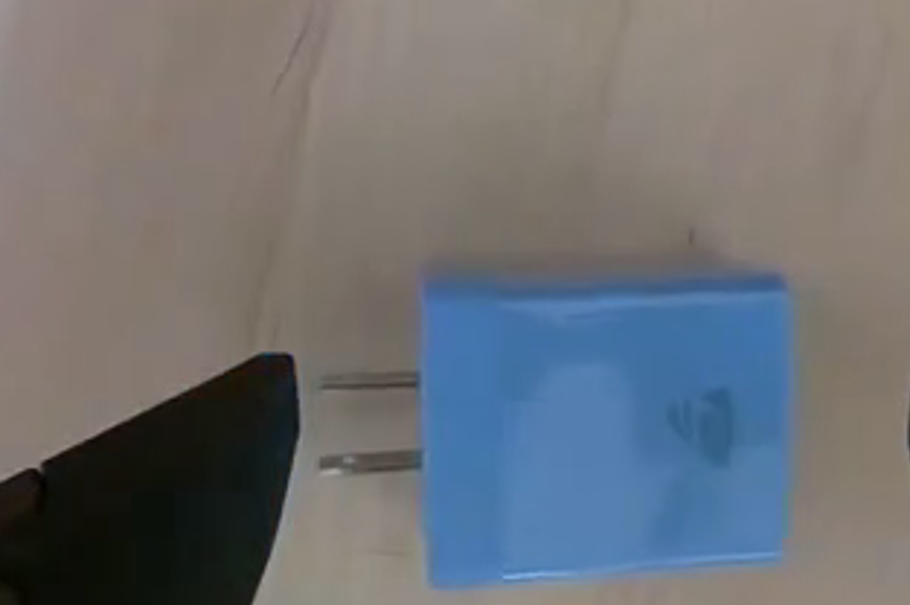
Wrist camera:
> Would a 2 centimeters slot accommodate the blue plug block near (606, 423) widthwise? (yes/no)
No
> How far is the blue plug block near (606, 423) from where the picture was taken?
13.8 centimeters
